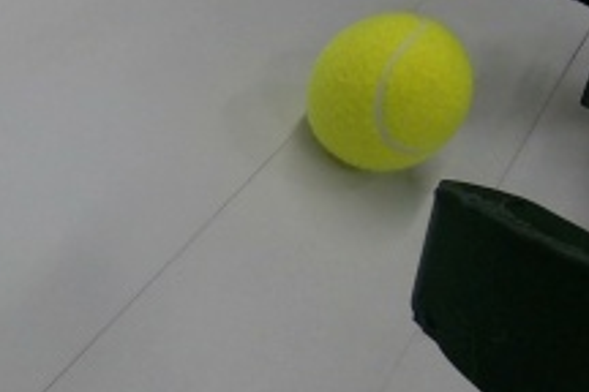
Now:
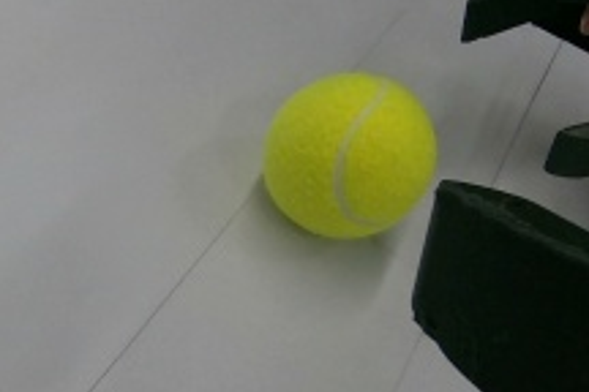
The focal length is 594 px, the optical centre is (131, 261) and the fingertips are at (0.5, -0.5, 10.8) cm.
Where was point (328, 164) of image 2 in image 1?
[369, 91]
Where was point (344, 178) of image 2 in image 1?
[385, 104]
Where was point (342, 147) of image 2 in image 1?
[383, 75]
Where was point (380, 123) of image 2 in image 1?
[420, 52]
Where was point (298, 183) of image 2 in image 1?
[340, 111]
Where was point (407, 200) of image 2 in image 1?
[444, 127]
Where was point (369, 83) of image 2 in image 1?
[410, 18]
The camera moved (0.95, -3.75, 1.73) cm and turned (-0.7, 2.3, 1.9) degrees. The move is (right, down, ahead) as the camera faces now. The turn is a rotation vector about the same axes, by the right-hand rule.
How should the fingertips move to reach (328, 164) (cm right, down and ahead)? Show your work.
Same point in image 1: (369, 91)
Lens distortion: small
Without the rotation = (369, 91) rotated by (0.7, -2.3, -1.9) degrees = (337, 78)
Disparity in y = 78 - 164 = -86 px
Pixels from centre = 78 - 261 = -183 px
Depth = (focal length * move down - pixels from centre * move ahead) / disparity = (594 * (-3.75) - (-183) * 1.73) / (-86) = (-2227.5 - (-316.59)) / (-86) = -1910.91 / (-86) = 22.2 cm
Right of the camera = (x - centre x) * depth / focal length = (328 - 131) * 22.2 / 594 = 7.4 cm
Down from the camera = (y - centre y) * depth / focal length = (164 - 261) * 22.2 / 594 = -3.6 cm
Offset = (right, down, depth) - fingertips = (7.4, -3.6, 22.2) - (0.5, -0.5, 10.8) = (6.9, -3.1, 11.4) cm
Between the fingers? no
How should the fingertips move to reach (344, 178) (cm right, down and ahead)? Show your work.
Same point in image 1: (385, 104)
Lens distortion: small
Without the rotation = (385, 104) rotated by (0.7, -2.3, -1.9) degrees = (353, 91)
Disparity in y = 91 - 178 = -87 px
Pixels from centre = 91 - 261 = -170 px
Depth = (focal length * move down - pixels from centre * move ahead) / disparity = (594 * (-3.75) - (-170) * 1.73) / (-87) = (-2227.5 - (-294.1)) / (-87) = -1933.4 / (-87) = 22.2 cm
Right of the camera = (x - centre x) * depth / focal length = (344 - 131) * 22.2 / 594 = 8.0 cm
Down from the camera = (y - centre y) * depth / focal length = (178 - 261) * 22.2 / 594 = -3.1 cm
Offset = (right, down, depth) - fingertips = (8.0, -3.1, 22.2) - (0.5, -0.5, 10.8) = (7.5, -2.6, 11.4) cm
Between the fingers? no
